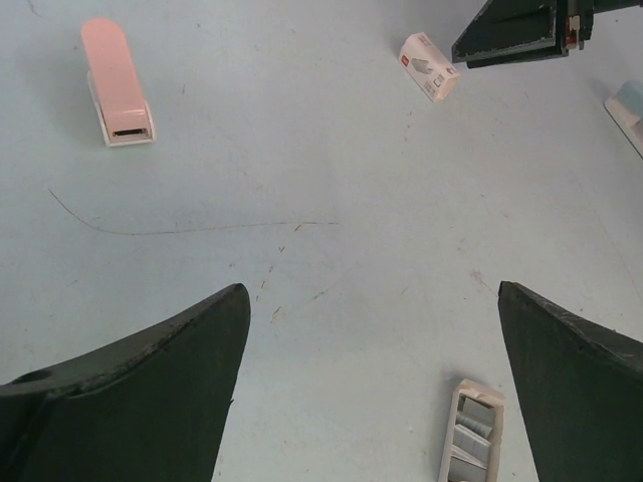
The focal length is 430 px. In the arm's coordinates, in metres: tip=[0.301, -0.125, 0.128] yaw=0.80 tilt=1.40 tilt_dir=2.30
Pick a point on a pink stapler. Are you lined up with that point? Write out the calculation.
Pink stapler: pixel (114, 82)
Spot straight below the gripper: (298, 368)
Gap right in the image ~ -0.126 m
Gap up in the image ~ 0.141 m
Image right, in the arm's axes = (cos(yaw), sin(yaw)) = (cos(0.80), sin(0.80)) = (0.697, 0.717)
Image up, in the arm's axes = (-sin(yaw), cos(yaw)) = (-0.717, 0.697)
Move = gap right * image right + gap up * image up = -0.126 * (0.697, 0.717) + 0.141 * (-0.717, 0.697) = (-0.189, 0.008) m
Goal = tip + move = (0.301, -0.125) + (-0.189, 0.008) = (0.112, -0.117) m
Length of the move = sqrt((-0.189)**2 + 0.008**2) = 0.189 m
Lined up (within 0.02 m)? 0.189 >= 0.02, so no
